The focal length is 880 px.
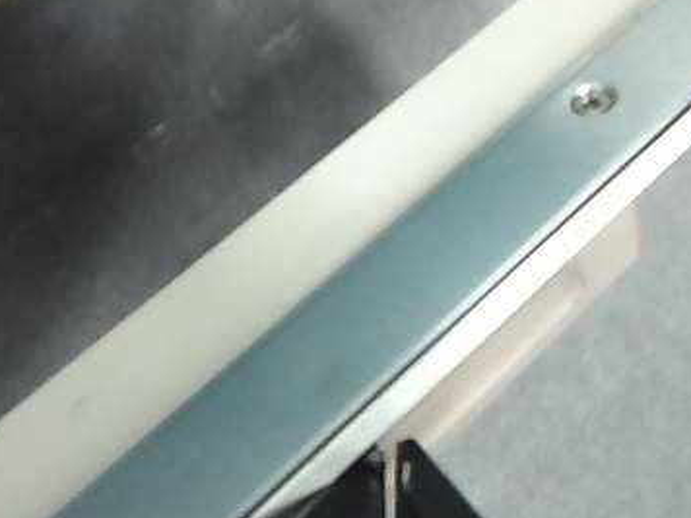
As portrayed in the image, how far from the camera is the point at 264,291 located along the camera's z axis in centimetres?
12.5

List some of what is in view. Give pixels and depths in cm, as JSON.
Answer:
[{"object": "door", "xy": [338, 315], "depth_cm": 11.8}]

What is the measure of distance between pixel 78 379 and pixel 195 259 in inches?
0.99

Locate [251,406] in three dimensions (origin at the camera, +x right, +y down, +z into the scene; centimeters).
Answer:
(-1.2, 1.9, 11.4)

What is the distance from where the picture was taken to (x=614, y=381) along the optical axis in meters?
0.269

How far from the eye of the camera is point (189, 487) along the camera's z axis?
0.359ft

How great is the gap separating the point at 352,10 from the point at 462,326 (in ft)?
0.296

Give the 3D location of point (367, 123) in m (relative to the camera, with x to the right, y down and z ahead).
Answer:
(0.004, -0.022, 0.141)

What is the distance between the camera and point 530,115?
0.128 m

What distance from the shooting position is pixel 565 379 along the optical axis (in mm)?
266

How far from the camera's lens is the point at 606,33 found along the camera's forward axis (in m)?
0.136

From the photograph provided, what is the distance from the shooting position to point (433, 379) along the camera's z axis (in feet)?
0.366

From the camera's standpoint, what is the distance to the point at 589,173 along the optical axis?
0.117 m

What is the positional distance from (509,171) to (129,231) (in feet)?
0.219

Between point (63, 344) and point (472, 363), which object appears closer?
point (472, 363)

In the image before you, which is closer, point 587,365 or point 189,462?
point 189,462

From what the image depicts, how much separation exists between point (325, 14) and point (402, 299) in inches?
3.34
